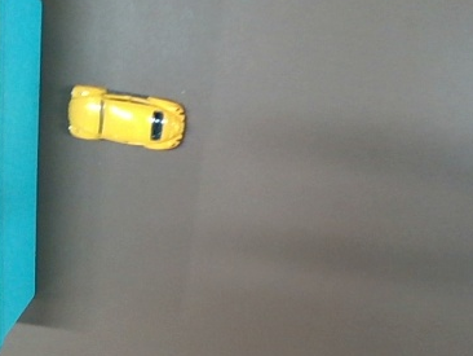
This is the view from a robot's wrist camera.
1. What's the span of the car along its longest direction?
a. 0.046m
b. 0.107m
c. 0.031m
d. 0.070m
b
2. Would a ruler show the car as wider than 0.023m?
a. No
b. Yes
b
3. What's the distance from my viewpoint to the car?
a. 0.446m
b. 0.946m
a
